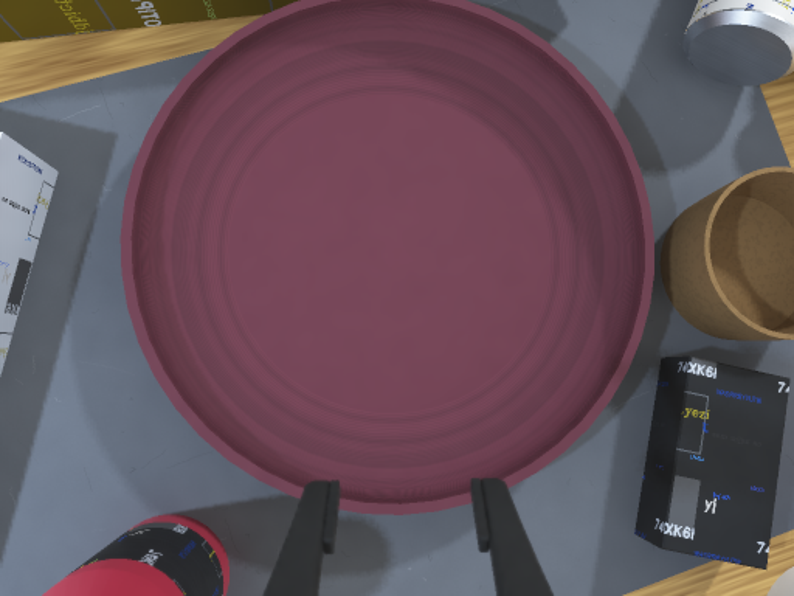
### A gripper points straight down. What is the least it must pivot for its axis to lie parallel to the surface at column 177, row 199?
61°

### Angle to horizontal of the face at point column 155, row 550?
90°

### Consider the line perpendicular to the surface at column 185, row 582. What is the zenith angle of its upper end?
90°

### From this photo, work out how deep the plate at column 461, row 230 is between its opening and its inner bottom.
2.6 centimetres

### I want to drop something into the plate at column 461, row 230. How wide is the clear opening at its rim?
22.3 centimetres

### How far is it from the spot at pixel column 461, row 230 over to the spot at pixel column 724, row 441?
15.0 centimetres

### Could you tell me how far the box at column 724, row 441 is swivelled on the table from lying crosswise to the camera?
78°

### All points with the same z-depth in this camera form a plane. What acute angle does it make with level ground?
8°

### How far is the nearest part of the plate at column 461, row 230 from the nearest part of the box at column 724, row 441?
2.4 centimetres

